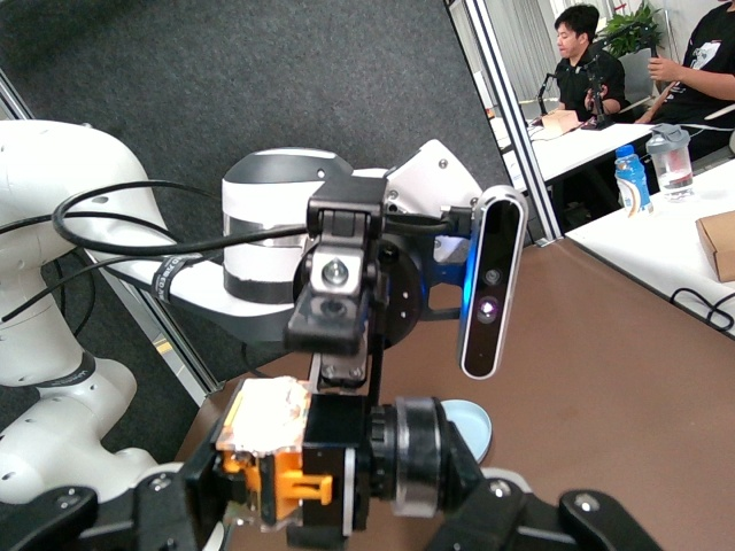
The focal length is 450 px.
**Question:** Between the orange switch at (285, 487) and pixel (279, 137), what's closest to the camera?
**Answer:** the orange switch at (285, 487)

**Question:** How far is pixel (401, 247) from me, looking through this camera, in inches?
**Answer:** 8.0 in

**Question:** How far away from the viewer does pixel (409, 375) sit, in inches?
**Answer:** 40.3 in

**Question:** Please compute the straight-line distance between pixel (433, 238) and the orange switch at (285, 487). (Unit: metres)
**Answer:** 0.123 m

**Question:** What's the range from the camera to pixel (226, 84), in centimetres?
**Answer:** 119.9 cm

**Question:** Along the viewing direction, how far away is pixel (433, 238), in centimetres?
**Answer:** 20.2 cm

